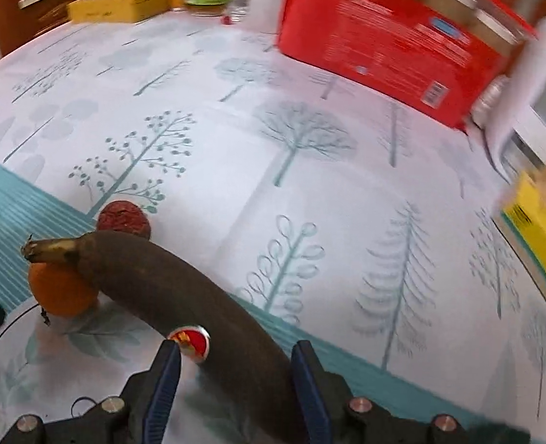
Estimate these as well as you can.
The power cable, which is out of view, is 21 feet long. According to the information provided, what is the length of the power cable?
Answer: 21 feet
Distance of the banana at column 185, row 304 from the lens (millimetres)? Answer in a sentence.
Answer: The distance between the lens and the banana at column 185, row 304 is 119 mm.
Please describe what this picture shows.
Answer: A dark, curved, banana-shaped object with a small sticker lies near two small round objects on a pale surface printed with trees and plants, with black gripper parts at the bottom edge and a red box in the background.
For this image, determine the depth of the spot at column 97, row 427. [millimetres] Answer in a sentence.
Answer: Seen from the camera, the spot at column 97, row 427 lies at a depth of 51 mm.
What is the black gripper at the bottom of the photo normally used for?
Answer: It is normally used for grasping and holding objects.
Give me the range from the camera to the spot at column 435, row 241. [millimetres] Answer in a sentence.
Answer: Measured from the camera, the spot at column 435, row 241 is 223 mm away.
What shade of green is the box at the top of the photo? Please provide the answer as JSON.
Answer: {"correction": "The box at the top of the photo is not green; it is red."}
